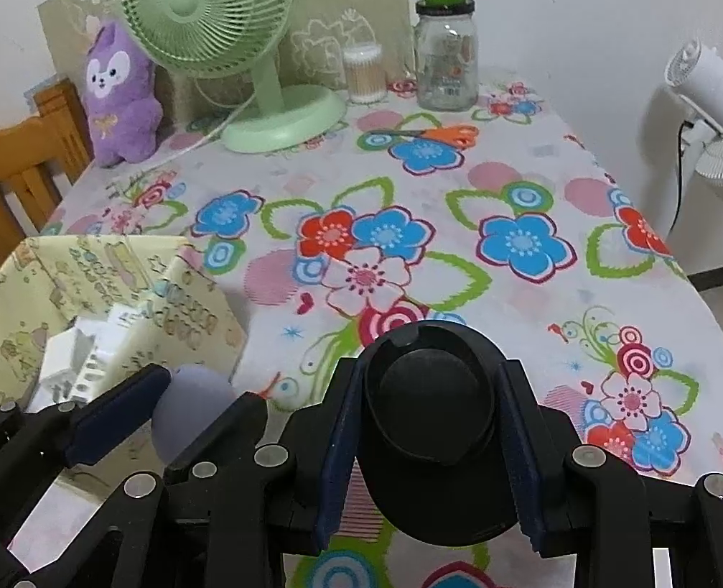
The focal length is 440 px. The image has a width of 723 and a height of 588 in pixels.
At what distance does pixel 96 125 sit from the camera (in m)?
0.528

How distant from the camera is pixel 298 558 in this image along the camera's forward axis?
0.683 ft

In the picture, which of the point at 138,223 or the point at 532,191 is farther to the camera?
the point at 138,223

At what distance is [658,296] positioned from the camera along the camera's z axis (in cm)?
27.7

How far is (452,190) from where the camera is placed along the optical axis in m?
0.401

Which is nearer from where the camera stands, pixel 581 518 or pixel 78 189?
pixel 581 518

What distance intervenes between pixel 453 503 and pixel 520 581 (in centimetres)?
12.2

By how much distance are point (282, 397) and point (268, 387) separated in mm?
14

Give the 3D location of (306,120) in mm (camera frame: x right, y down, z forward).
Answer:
(-72, -212, 515)

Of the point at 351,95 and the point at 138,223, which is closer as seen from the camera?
the point at 138,223

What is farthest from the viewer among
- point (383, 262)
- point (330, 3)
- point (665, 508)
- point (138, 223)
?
point (330, 3)

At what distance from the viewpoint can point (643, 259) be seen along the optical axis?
0.998ft

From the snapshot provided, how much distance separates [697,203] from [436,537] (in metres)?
1.102

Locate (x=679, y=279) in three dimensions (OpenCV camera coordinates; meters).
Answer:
(0.249, -0.007, 0.283)

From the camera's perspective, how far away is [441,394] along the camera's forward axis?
116mm

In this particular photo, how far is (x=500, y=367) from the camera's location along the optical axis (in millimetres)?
113

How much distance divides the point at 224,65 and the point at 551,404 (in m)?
0.454

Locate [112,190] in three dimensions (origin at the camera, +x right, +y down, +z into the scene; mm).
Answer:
(-347, -132, 526)

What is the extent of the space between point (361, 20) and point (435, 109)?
0.190 m

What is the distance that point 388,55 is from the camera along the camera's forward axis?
23.33 inches

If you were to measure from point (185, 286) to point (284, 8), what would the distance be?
0.990ft

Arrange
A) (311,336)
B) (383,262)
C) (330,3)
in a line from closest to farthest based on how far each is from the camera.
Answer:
(311,336) < (383,262) < (330,3)

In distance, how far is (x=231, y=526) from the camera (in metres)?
0.064
